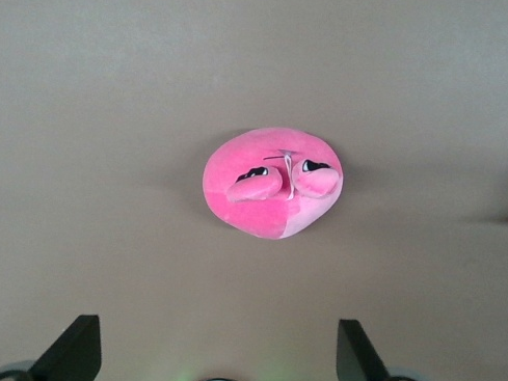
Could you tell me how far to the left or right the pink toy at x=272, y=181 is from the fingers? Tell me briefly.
The lateral offset of the pink toy at x=272, y=181 from the gripper fingertips is 0.041m right.
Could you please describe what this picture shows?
A rounded pink plush toy with black-and-white eyes lies on a plain greyish-beige surface, with two dark gripper fingers visible at the bottom edge.
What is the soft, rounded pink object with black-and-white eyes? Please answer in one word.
Toy
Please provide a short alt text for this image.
A pink plush toy rests alone on a plain surface in front of a gripper.
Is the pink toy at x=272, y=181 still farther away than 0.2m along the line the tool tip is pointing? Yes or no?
yes
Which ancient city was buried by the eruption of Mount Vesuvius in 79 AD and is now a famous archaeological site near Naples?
The city was Pompeii.
